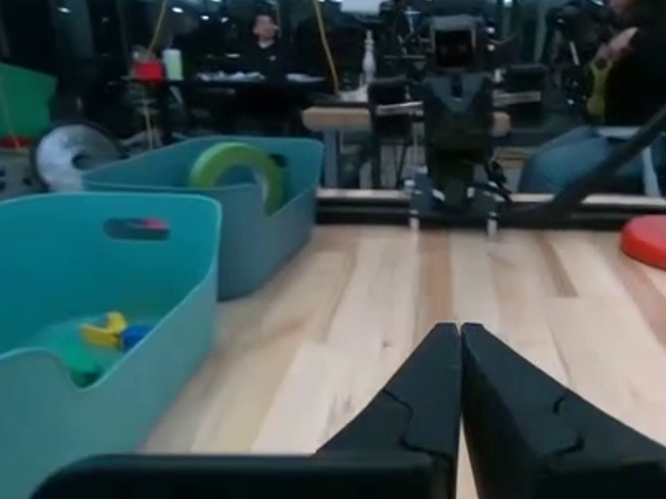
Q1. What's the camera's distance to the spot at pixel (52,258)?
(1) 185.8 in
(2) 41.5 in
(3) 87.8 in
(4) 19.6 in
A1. (4)

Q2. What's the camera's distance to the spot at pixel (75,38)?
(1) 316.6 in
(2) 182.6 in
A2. (2)

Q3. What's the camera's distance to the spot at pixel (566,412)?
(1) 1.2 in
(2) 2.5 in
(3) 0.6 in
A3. (2)

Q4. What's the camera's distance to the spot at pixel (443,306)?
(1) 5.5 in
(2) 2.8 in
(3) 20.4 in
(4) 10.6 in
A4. (3)

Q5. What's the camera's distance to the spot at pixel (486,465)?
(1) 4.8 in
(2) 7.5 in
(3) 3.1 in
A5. (3)

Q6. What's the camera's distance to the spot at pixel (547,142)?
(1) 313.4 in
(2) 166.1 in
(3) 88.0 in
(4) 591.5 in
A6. (3)

